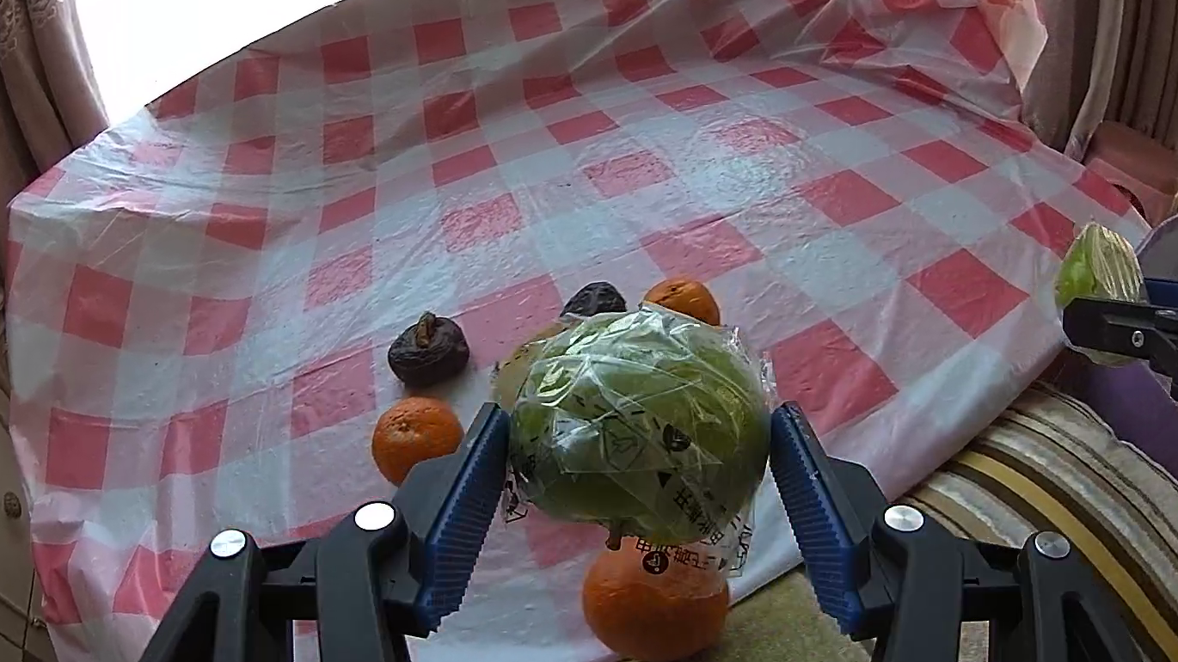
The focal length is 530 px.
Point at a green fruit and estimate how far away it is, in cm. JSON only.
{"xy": [641, 416], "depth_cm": 9.2}
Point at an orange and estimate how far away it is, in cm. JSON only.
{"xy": [650, 617], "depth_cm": 12.8}
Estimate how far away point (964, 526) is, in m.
0.15
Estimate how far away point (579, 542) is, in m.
0.18
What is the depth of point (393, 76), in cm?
50.6
